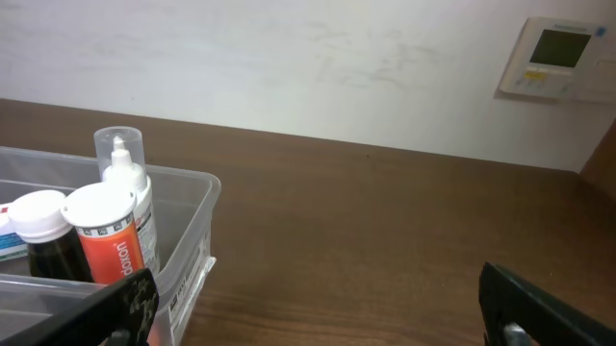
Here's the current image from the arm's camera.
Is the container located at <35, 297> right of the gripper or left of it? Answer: left
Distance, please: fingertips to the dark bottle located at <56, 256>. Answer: 7.2 inches, roughly.
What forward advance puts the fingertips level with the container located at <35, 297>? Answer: About 1.9 inches.
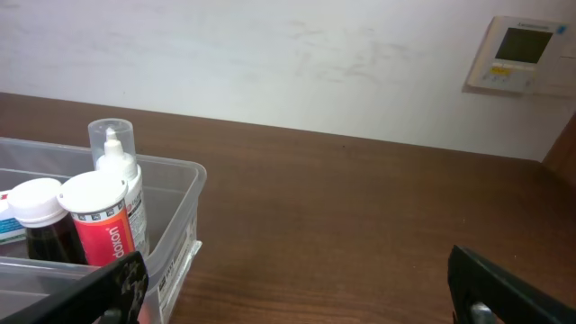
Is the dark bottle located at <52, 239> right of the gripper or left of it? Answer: left
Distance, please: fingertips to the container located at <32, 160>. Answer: 12.0 inches, roughly.
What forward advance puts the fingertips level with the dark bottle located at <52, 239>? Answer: About 3.1 inches.
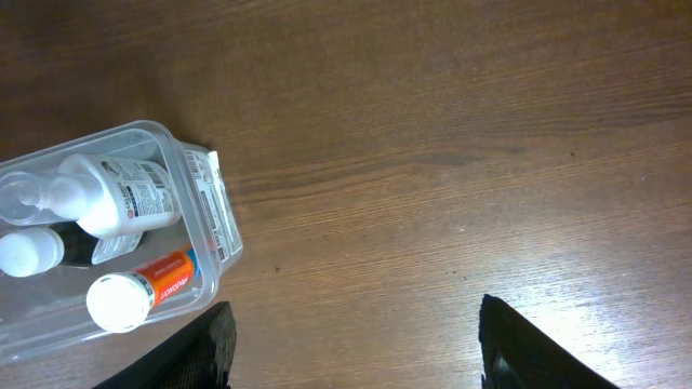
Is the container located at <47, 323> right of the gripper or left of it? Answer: left
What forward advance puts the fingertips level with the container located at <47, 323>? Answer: About 7.5 inches.
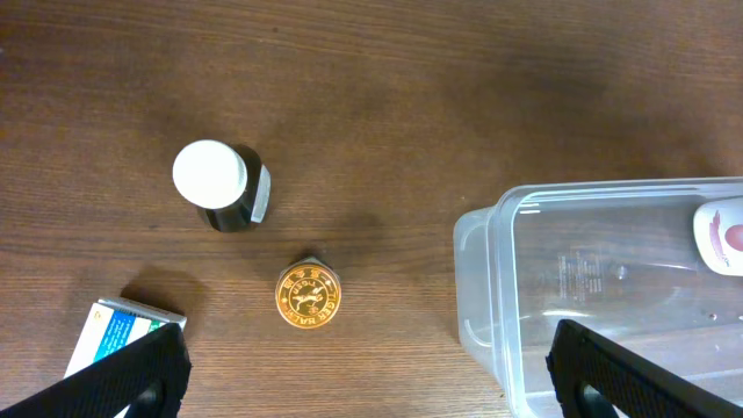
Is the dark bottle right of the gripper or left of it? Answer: left
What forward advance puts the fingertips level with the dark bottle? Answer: About 3.4 inches.
